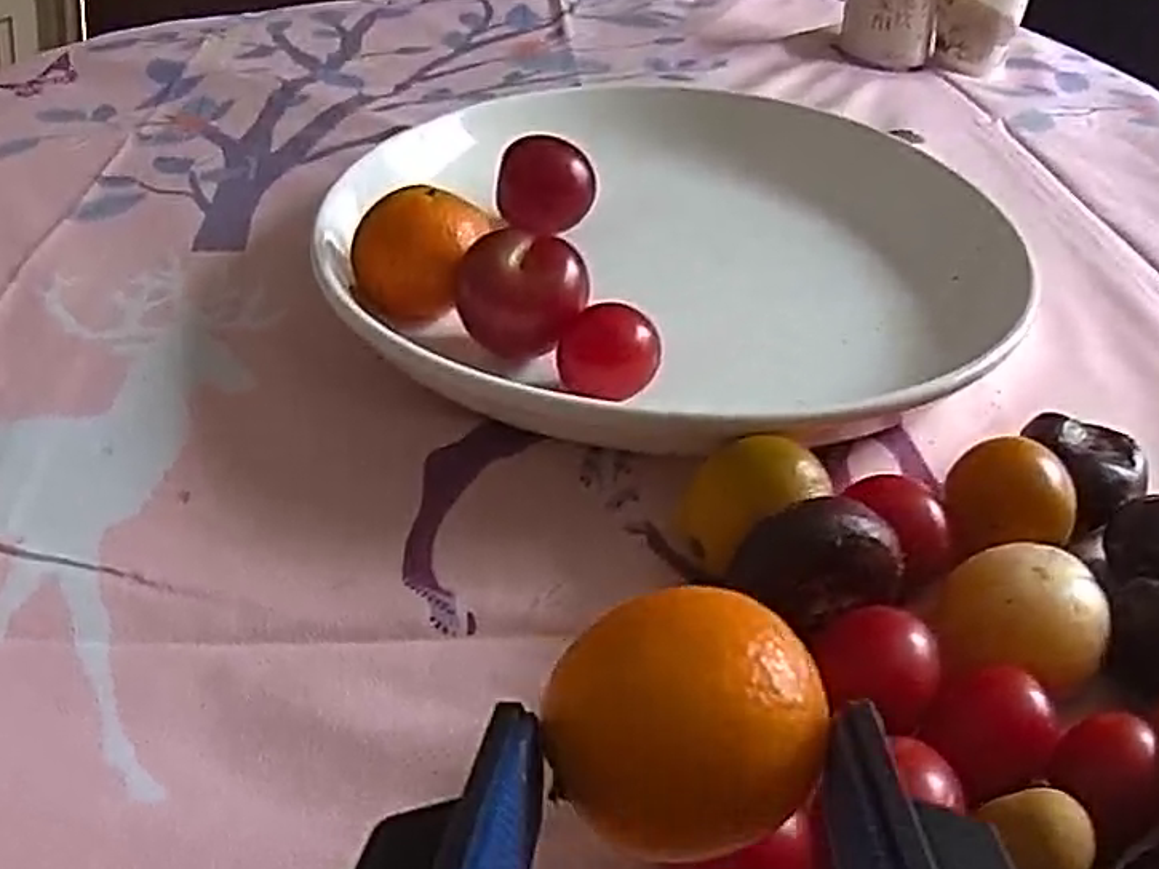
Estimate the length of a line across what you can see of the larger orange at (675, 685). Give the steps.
Physical span ~ 3.5 cm
Edges: (652, 592), (718, 856)
Span in the image = sqrt((718 - 652)**2 + (856 - 592)**2) = 272 px
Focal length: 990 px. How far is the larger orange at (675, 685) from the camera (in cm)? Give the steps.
Distance = focal length * physical span / span in the image = 990 * 3.5 / 272 = 12.7 cm
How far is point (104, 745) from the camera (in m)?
0.190
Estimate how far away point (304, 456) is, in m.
0.274
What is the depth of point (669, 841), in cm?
11.9
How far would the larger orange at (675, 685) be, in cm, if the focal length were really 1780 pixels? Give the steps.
Distance = focal length * physical span / span in the image = 1780 * 3.5 / 272 = 22.9 cm
